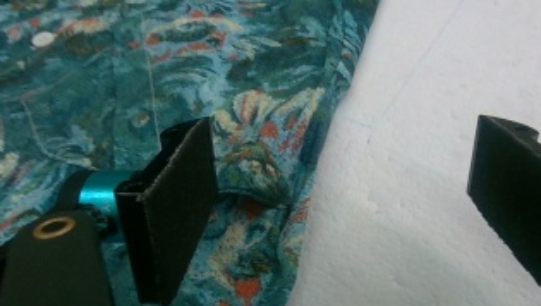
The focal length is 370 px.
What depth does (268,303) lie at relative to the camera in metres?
0.12

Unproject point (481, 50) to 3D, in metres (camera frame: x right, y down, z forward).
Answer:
(0.109, -0.053, 0.182)

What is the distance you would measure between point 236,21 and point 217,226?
14.2 cm

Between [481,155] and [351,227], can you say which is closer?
[481,155]

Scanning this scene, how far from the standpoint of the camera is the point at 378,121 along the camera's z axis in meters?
0.16

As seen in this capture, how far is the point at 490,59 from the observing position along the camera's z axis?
17.6cm

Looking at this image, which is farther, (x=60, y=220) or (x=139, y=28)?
(x=139, y=28)

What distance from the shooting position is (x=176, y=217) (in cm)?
8.0

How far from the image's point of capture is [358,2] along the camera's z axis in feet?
0.67

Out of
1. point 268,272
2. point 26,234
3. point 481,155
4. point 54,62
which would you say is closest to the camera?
point 26,234

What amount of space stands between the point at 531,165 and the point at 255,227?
8.9cm

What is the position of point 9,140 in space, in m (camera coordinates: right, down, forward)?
(-0.123, -0.006, 0.188)

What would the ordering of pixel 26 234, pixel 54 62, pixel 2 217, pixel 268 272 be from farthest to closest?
pixel 54 62
pixel 2 217
pixel 268 272
pixel 26 234

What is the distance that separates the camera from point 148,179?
0.07 m

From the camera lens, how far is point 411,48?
0.19 m

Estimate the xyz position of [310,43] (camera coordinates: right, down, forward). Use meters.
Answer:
(0.020, -0.056, 0.188)

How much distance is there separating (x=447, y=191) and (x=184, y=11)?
0.20 metres

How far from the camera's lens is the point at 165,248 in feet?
0.24

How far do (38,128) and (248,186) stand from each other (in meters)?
0.12

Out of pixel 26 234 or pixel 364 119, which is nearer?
pixel 26 234

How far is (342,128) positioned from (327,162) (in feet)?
0.07

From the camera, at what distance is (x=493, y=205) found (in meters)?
0.09

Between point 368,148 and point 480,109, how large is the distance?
5.4cm
